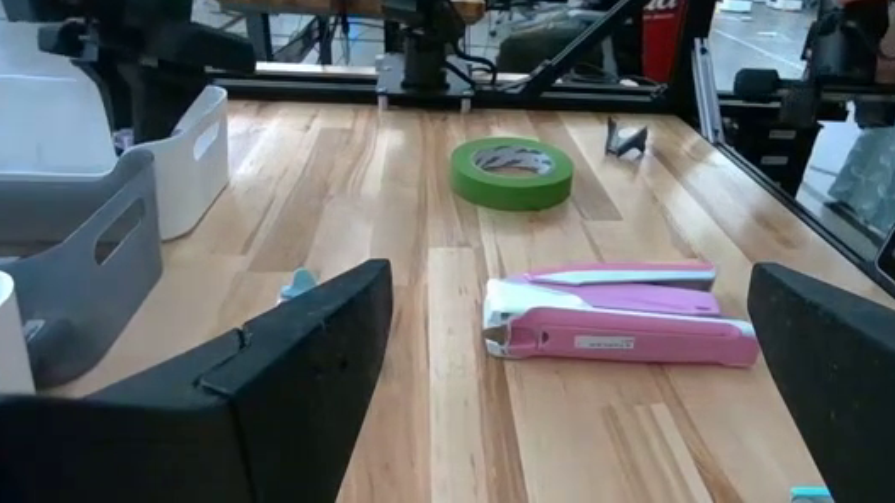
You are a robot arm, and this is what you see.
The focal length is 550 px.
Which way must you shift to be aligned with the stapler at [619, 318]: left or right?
Easy: right.
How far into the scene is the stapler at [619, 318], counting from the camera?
The stapler at [619, 318] sits about 33.2 centimetres away.
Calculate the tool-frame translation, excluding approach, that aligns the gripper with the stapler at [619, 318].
You'd move 4.4 centimetres to the right and 12.4 centimetres down.
